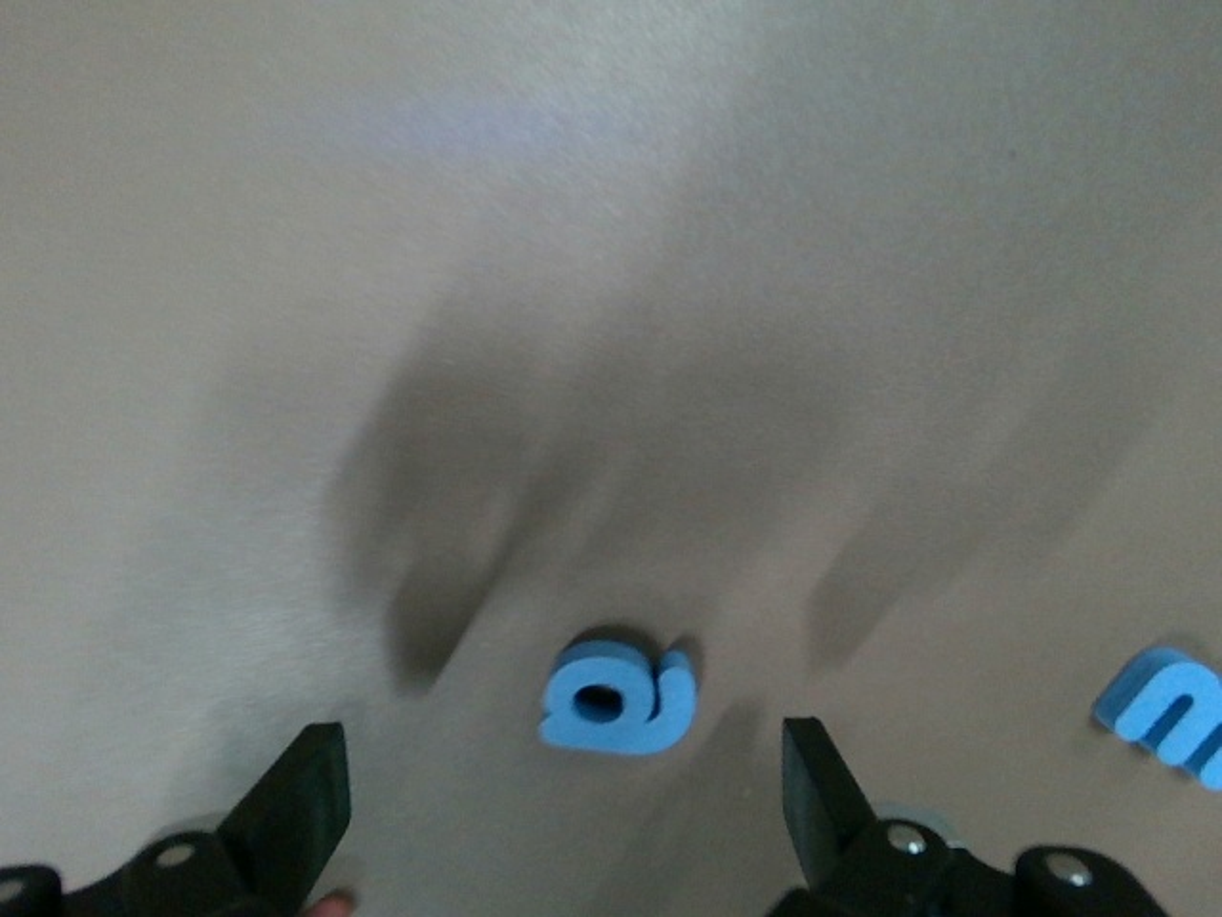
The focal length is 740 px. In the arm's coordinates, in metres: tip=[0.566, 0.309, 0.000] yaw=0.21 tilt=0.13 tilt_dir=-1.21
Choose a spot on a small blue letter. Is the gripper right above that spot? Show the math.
Small blue letter: at (619, 694)
Where the gripper would land: (566, 730)
Error right in the image ≈ 0.011 m
Error up in the image ≈ 0.006 m
Image right, in the arm's axes = (cos(yaw), sin(yaw)) = (cos(0.21), sin(0.21)) = (0.978, 0.208)
Image up, in the arm's axes = (-sin(yaw), cos(yaw)) = (-0.208, 0.978)
Move = error right × image right + error up × image up = 0.011 × (0.978, 0.208) + 0.006 × (-0.208, 0.978) = (0.010, 0.008) m
Target = tip + move = (0.566, 0.309) + (0.010, 0.008) = (0.576, 0.317) m
Length of the move = √(0.010² + 0.008²) = 0.013 m
Lined up (within 0.02 m)? 0.013 < 0.02, so yes
